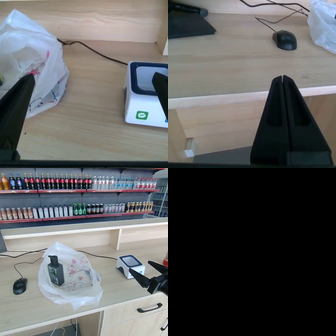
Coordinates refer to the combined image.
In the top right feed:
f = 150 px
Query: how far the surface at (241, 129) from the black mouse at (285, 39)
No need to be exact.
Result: Close to 32 in.
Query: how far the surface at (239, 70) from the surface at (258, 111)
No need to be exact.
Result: Close to 28 in.
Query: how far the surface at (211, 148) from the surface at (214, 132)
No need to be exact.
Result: Close to 7 in.
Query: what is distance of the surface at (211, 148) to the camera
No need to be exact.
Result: It's roughly 44 in from the lens.
